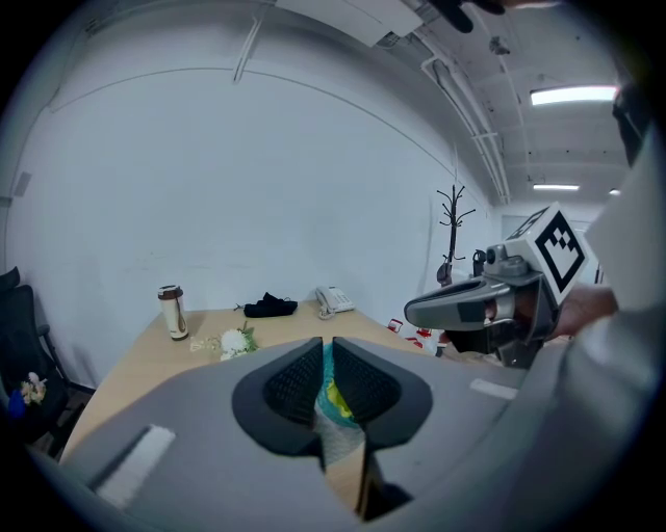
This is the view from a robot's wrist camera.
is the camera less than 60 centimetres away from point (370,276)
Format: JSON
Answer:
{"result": false}
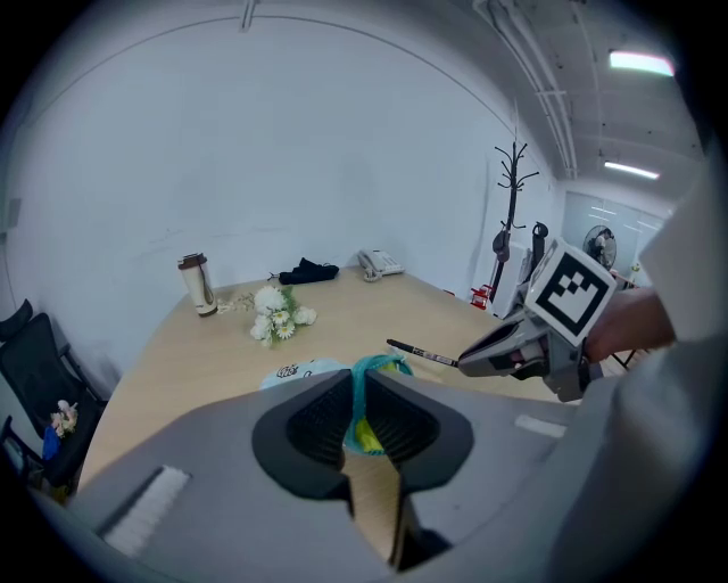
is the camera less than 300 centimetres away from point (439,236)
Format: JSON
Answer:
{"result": true}
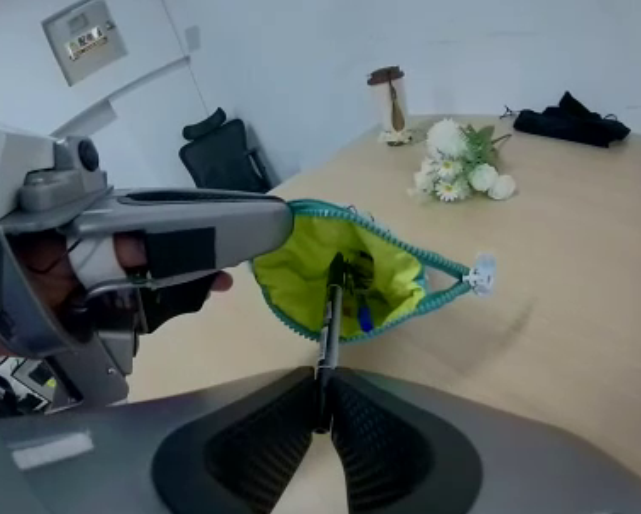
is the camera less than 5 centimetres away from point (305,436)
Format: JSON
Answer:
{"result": false}
